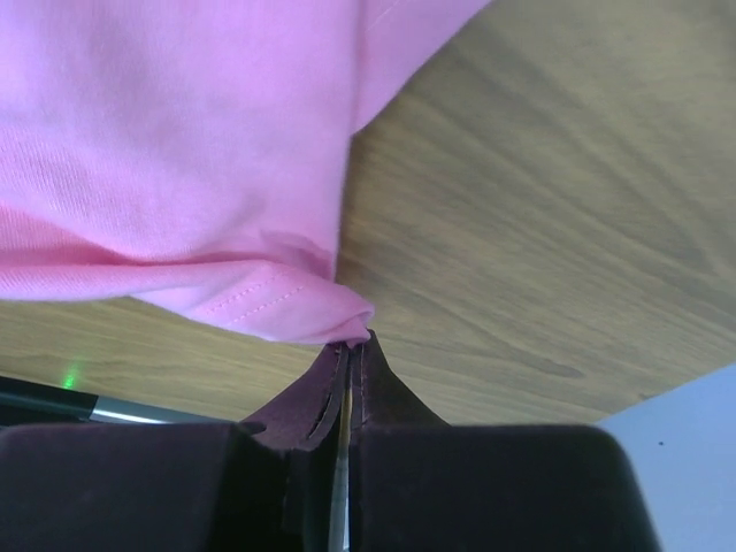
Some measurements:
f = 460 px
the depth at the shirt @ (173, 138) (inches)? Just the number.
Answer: 4.2
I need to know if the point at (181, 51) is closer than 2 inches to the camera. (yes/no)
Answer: no
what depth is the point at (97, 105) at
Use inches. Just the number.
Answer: 3.9
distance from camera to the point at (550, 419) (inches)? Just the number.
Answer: 10.7
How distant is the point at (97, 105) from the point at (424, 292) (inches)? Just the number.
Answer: 4.3
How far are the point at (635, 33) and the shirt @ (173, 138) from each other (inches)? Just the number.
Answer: 4.2
